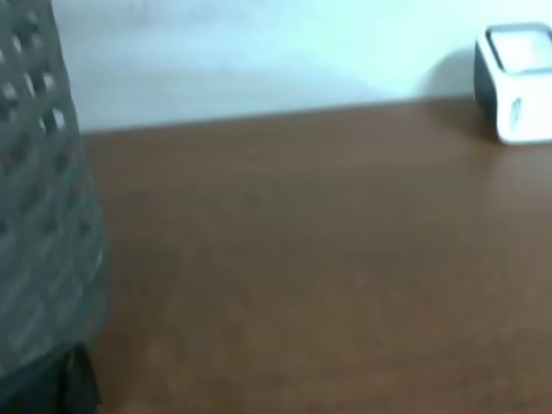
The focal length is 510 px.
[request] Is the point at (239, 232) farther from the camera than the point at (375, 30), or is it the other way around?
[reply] The point at (375, 30).
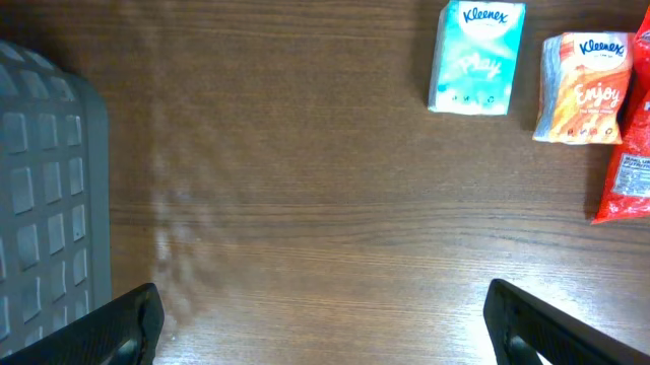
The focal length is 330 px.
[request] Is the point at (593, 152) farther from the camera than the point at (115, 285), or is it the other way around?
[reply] The point at (115, 285).
